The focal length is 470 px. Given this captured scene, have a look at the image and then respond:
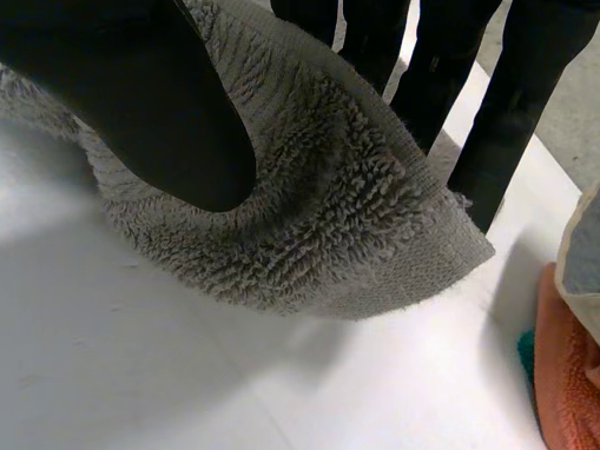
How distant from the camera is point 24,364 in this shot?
0.115 metres

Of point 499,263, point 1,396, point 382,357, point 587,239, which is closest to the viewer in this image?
point 1,396

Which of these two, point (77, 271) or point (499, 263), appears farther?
point (499, 263)

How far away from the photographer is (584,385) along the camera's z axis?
214 mm

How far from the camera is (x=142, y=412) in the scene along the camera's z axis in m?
0.124

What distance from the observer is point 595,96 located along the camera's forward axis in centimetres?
52.3

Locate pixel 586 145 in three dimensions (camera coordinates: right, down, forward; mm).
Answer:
(342, -95, 544)

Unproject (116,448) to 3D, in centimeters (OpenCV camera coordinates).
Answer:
(-4.6, 5.6, 11.6)

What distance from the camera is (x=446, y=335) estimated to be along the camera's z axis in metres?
0.218

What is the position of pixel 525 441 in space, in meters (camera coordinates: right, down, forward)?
(0.106, 0.102, 0.211)

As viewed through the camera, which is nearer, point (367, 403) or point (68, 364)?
point (68, 364)

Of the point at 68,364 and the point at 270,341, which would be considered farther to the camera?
the point at 270,341

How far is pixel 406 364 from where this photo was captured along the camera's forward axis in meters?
0.191

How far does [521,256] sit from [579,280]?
111 mm

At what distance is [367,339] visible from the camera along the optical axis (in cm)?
18.6

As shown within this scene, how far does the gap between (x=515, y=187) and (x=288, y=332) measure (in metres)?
0.313

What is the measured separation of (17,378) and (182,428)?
1.70 inches

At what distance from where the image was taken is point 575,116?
0.541 m

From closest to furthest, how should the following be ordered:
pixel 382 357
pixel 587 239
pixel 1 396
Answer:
pixel 1 396
pixel 382 357
pixel 587 239

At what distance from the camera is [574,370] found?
0.219m

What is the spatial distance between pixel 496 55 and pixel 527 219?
0.939 feet

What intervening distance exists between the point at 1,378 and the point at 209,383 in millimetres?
53

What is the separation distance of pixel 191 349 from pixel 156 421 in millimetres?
23
